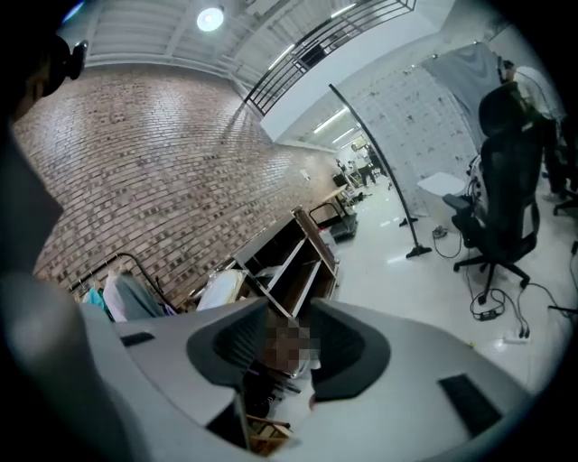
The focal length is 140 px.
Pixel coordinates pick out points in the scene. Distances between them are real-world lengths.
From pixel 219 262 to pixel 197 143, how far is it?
58.44 inches

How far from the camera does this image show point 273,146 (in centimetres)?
263.5

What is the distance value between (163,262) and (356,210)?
12.557ft

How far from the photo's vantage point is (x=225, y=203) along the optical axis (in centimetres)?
139.5

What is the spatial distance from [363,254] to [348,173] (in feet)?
12.740

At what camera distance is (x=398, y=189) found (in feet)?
3.079

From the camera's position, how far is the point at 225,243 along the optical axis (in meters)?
1.240

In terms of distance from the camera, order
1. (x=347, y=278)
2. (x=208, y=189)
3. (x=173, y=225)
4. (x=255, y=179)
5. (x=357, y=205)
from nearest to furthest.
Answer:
(x=173, y=225), (x=208, y=189), (x=347, y=278), (x=255, y=179), (x=357, y=205)

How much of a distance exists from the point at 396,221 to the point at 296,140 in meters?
3.131

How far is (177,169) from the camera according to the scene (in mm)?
1099

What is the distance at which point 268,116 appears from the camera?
2.504 metres

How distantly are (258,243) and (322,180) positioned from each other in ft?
12.266

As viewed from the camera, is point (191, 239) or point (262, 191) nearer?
point (191, 239)

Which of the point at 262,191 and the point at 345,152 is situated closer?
the point at 262,191

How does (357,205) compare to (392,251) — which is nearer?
(392,251)

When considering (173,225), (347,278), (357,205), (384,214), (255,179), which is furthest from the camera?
(357,205)

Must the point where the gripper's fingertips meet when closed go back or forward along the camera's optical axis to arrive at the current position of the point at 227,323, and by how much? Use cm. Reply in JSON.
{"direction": "back", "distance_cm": 4.5}

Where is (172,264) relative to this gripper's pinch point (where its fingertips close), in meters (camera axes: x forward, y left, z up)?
(0.738, 0.882, -0.233)

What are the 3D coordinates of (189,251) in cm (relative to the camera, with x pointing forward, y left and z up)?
(97.9, 81.5, -19.5)

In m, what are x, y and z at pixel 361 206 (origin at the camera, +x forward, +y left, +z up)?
(3.402, -2.013, 0.589)

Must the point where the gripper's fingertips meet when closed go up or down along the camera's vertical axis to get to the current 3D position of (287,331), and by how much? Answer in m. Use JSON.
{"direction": "down", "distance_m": 0.637}

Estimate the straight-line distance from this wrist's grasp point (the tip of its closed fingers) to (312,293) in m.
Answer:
1.445

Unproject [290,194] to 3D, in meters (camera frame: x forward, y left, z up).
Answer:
(2.376, -0.051, 0.595)

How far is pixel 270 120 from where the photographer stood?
2528 mm

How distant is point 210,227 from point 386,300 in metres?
1.745

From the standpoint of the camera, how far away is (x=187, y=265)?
3.043 ft

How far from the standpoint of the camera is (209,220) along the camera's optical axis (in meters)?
1.205
